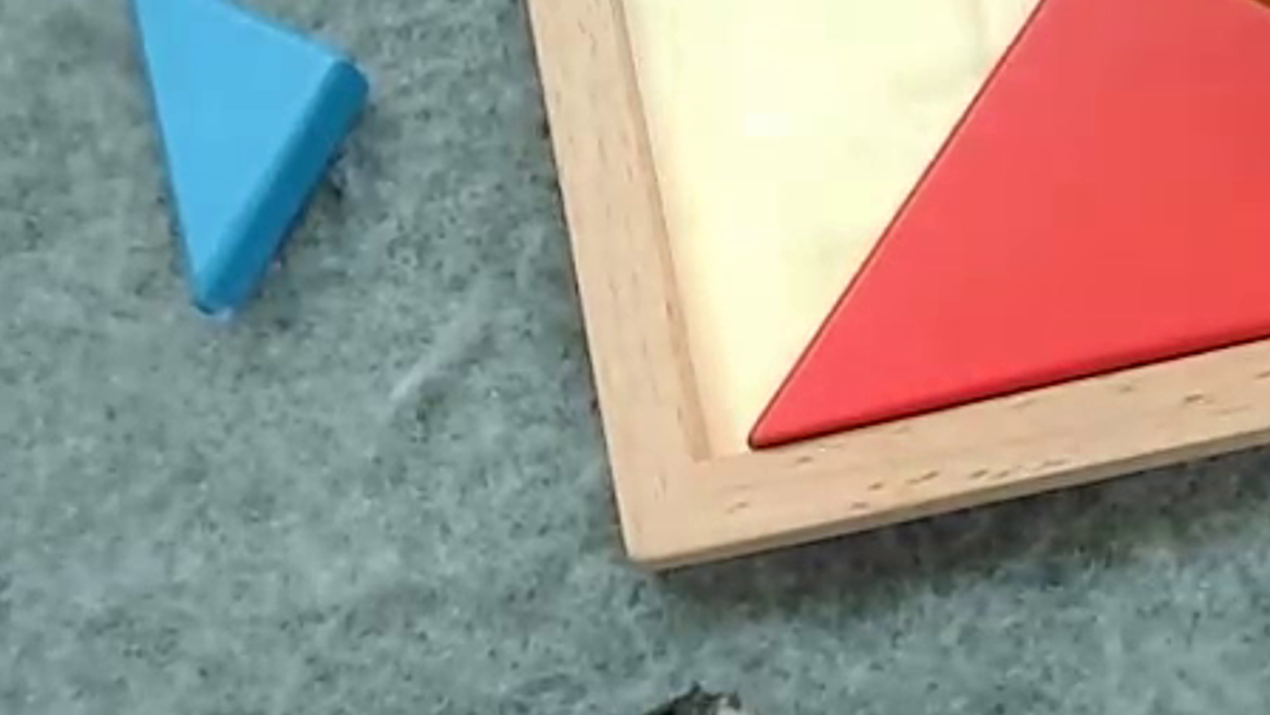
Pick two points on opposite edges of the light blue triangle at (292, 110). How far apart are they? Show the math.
Real size ~ 2.4 cm
Opposite edges: (160, 138), (365, 96)
Size in the image = sqrt((365 - 160)**2 + (138 - 96)**2) = 209 px
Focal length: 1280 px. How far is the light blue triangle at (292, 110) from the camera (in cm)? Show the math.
Distance = focal length * real size / size in the image = 1280 * 2.4 / 209 = 14.7 cm
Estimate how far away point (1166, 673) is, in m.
0.13
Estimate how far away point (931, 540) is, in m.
0.14
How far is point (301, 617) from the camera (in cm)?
14.8
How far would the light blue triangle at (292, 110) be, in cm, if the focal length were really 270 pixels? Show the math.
Distance = focal length * real size / size in the image = 270 * 2.4 / 209 = 3.1 cm
